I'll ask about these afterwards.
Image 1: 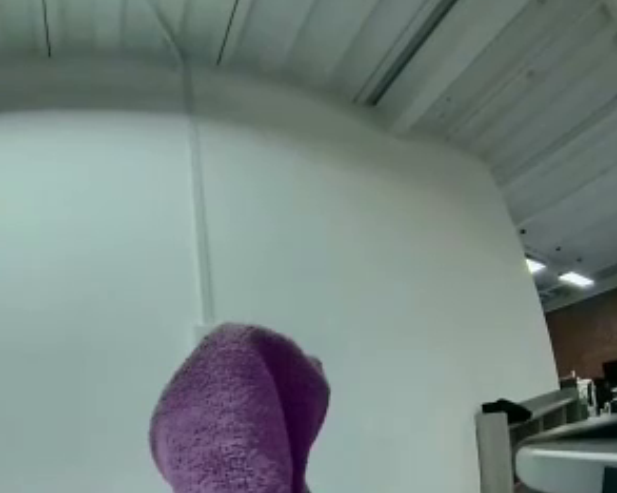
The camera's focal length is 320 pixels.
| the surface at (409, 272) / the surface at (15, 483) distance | 4 feet |
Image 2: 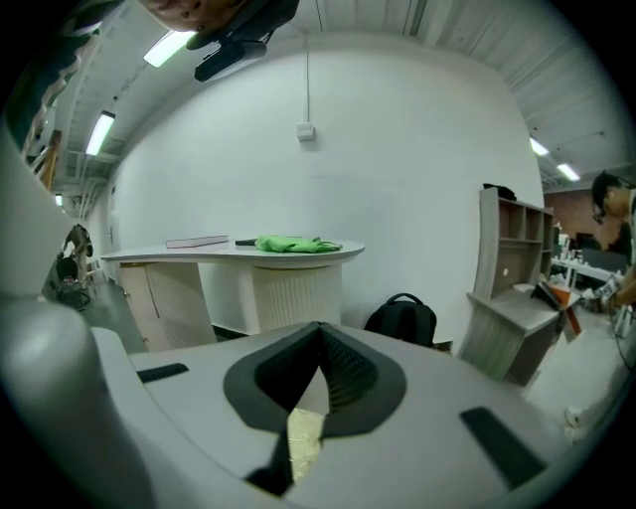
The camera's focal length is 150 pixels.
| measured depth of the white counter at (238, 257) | 1 foot |
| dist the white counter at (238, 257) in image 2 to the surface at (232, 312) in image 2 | 3 feet |
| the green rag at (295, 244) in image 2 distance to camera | 1 foot |
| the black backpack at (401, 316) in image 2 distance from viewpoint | 2 feet |
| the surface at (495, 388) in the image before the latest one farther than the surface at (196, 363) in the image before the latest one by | 4 feet |
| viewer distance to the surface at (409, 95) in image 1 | 5 feet |
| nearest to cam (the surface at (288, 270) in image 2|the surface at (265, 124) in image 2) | the surface at (288, 270) in image 2 |
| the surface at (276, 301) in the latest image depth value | 1 foot |
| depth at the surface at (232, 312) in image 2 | 3 feet |
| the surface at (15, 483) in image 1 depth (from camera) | 1 foot |
